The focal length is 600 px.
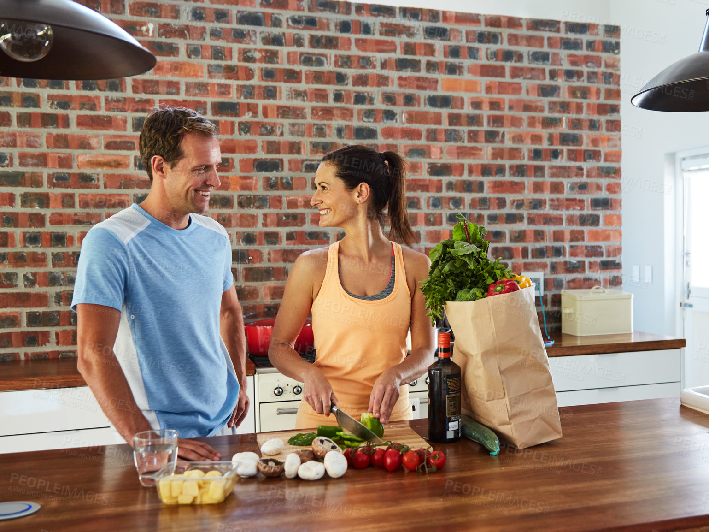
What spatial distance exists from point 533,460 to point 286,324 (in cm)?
87

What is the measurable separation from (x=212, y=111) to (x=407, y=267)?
1.63 m

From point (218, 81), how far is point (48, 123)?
0.84 m

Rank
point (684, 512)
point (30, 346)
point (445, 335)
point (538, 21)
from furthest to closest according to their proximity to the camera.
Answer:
1. point (538, 21)
2. point (30, 346)
3. point (445, 335)
4. point (684, 512)

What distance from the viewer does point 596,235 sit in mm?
3681

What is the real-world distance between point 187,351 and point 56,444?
1.15 m

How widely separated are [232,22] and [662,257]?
11.6 feet

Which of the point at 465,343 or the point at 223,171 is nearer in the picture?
the point at 465,343

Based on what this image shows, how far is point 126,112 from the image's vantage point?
2948mm

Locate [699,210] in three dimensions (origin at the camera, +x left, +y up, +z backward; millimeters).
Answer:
(-2512, 404, -4459)

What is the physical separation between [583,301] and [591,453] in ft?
6.83

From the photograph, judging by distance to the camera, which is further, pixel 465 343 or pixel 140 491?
pixel 465 343

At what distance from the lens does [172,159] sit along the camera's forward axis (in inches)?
70.6

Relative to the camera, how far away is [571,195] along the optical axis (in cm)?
363

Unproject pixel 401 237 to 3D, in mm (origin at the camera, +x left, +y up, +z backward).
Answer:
(-162, 100, -2109)

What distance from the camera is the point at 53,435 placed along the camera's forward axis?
2.43 metres

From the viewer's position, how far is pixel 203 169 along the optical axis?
1815 millimetres

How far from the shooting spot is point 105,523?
41.2 inches

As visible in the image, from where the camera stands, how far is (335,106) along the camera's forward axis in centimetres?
323

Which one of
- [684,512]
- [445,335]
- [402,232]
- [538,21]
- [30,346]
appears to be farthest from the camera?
[538,21]

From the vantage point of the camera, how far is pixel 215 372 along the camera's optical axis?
179 cm

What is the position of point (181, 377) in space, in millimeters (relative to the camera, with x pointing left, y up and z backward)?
(490, -316, -1698)

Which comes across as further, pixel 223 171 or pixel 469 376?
pixel 223 171
